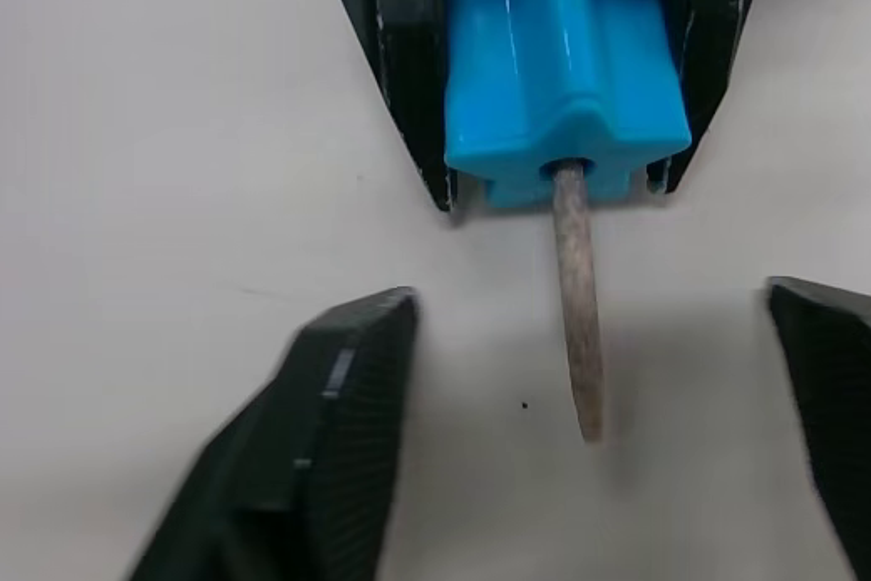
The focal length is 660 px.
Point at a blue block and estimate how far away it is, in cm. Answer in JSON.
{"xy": [561, 72], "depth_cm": 8.2}
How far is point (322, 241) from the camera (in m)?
0.104
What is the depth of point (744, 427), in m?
0.097
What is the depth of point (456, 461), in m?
0.095
